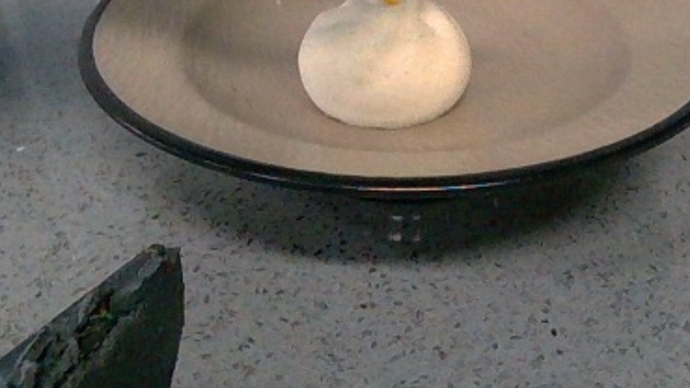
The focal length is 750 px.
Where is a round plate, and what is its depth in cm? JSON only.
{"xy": [599, 51], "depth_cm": 27.9}
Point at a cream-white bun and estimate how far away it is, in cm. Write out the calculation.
Location: (383, 56)
Opposite edges: (299, 57), (470, 57)
Size in pixels = 470 - 299 = 171 px
Real size ≈ 5.7 cm
Depth = focal length · real size / size in pixels = 750 · 5.7 / 171 = 25.0 cm
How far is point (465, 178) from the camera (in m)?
0.178
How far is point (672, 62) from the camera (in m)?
0.246
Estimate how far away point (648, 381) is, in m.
0.188
